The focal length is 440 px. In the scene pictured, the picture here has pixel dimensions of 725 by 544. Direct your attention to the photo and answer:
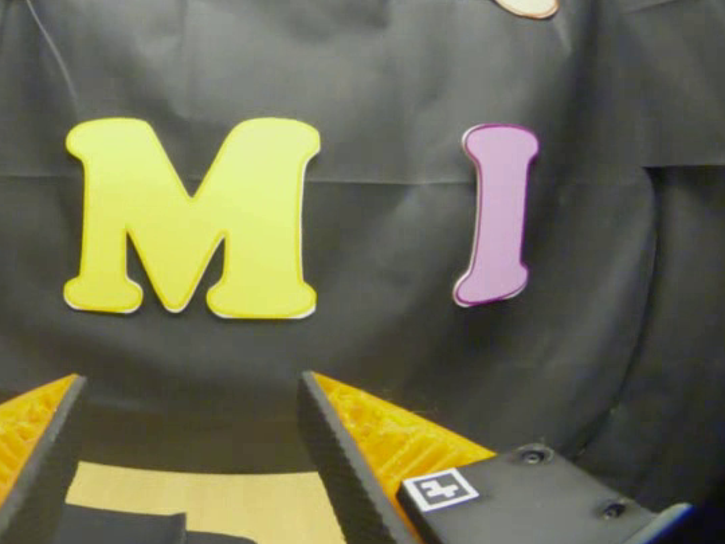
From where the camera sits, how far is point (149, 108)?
0.49 meters

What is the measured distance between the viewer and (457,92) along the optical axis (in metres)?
0.65

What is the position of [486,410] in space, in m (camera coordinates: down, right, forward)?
(0.291, 0.255, 0.757)

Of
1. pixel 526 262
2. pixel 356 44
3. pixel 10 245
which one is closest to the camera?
pixel 10 245

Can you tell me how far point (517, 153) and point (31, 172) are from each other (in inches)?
30.07

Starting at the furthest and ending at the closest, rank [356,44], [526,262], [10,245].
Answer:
1. [526,262]
2. [356,44]
3. [10,245]

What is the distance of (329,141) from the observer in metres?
0.58

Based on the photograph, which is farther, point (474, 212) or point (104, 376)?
point (474, 212)

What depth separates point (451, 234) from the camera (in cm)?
64.4

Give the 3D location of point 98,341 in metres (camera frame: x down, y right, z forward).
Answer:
(0.123, -0.350, 0.506)

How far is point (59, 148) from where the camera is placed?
1.497ft

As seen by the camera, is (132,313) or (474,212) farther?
(474,212)

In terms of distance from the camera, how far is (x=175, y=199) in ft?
1.69

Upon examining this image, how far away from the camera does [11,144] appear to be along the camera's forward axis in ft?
1.41

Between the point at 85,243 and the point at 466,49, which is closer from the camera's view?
the point at 85,243

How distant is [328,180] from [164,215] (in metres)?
0.23

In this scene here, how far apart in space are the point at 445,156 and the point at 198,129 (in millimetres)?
370

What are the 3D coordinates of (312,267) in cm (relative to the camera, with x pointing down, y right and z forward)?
(-0.6, -6.8, 58.4)

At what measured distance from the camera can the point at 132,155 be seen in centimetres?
49.1

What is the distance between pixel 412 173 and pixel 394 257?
0.14 meters

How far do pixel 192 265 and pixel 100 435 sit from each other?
358 millimetres

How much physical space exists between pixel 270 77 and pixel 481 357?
60.7 centimetres

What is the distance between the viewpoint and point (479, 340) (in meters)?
0.70
